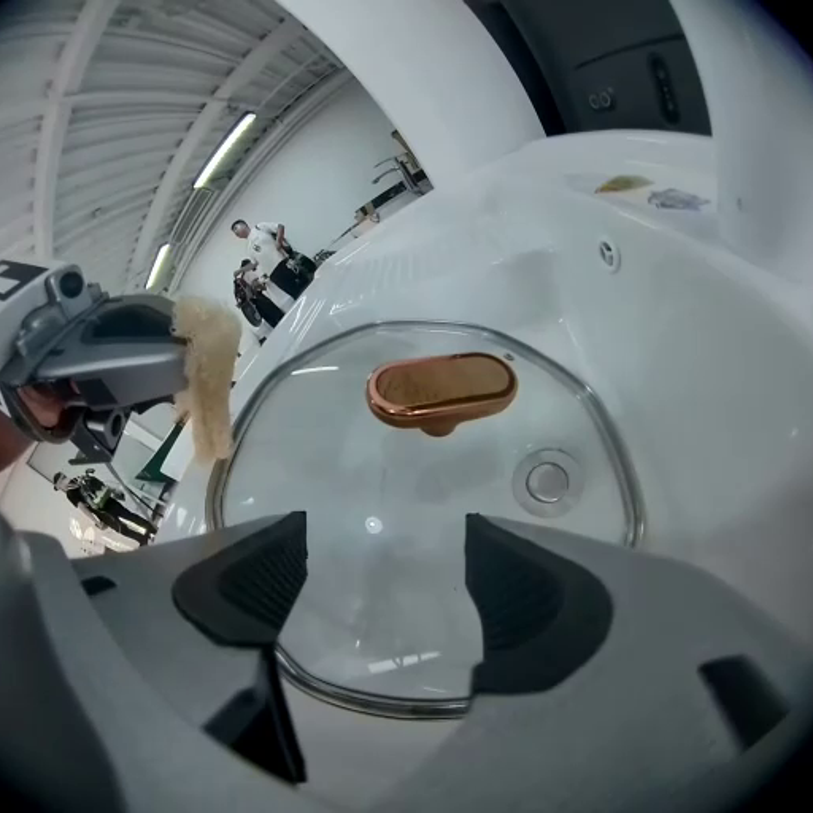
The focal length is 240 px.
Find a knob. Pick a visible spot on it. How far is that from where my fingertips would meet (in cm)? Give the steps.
Where the fingertips would meet: at (370, 509), depth: about 10.7 cm
Knob: at (443, 388), depth: about 11.1 cm
Forward = object depth - fingertip depth = 11.1 - 10.7 = 0.4 cm
Right of the fingertips: about 3.5 cm
Down from the fingertips: about -5.7 cm
Distance = sqrt(forward^2 + right^2 + down^2) = sqrt(0.4^2 + 3.5^2 + (-5.7)^2) = 6.7 cm
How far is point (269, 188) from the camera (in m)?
2.863
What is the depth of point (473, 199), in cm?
32.0
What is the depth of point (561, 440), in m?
0.193
